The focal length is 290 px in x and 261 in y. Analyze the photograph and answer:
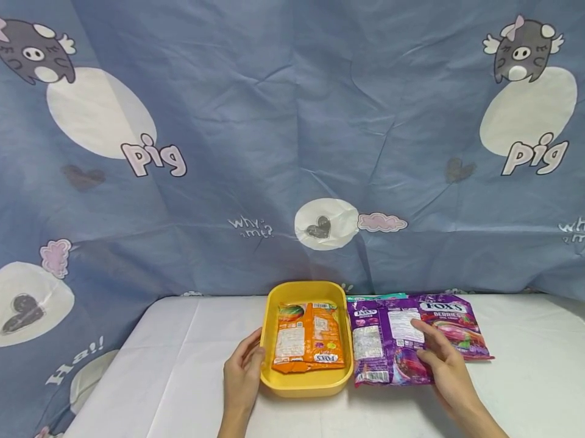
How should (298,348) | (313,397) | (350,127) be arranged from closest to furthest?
(350,127), (313,397), (298,348)

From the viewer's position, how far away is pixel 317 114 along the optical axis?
41.6 centimetres

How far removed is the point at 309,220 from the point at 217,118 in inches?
9.26

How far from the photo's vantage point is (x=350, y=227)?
54.1cm

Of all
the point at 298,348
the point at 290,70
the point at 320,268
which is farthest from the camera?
the point at 320,268

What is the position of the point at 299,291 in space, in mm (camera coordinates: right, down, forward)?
(15, 175, 631)

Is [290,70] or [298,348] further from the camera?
[298,348]

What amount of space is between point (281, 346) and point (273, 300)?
0.098 metres

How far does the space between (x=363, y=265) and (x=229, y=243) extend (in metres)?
0.279

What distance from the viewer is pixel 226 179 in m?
0.475

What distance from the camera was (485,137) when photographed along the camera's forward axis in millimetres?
422

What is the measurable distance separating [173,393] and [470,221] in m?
0.624

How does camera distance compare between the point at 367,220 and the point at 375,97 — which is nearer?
the point at 375,97

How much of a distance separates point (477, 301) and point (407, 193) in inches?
14.01

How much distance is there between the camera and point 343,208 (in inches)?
20.18

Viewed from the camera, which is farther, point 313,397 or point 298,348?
point 298,348

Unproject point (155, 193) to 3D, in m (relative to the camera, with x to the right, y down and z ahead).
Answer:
(-0.237, -0.048, 0.529)

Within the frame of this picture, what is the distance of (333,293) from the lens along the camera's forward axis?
2.071ft

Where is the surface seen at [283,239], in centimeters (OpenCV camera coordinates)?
(-1.6, 4.2, 55.1)

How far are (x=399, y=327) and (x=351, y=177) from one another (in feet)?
0.966

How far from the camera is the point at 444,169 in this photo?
1.489 feet

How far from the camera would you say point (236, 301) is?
727 millimetres

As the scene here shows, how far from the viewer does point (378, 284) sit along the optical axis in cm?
64.4
